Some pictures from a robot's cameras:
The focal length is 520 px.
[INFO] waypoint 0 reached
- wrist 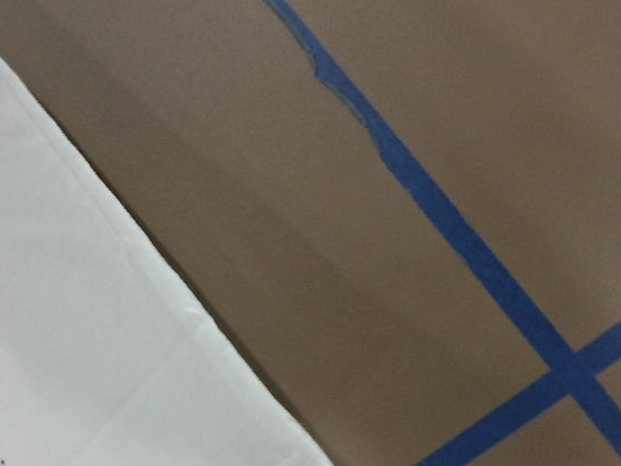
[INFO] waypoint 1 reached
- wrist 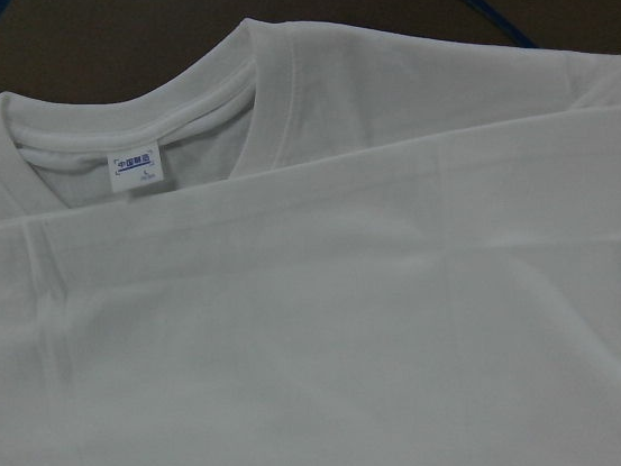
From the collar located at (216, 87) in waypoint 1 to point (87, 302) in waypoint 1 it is 0.148 m.
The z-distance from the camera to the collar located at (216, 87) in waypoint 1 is 0.290 m.
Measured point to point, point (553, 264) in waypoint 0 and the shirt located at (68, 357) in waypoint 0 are 0.190 m apart.
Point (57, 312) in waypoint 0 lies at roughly 0.211 m from the camera.
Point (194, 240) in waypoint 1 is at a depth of 0.299 m.
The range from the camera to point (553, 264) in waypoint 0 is 0.186 m.
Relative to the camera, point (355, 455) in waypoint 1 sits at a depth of 0.303 m.
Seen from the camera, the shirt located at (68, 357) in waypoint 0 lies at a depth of 0.209 m.
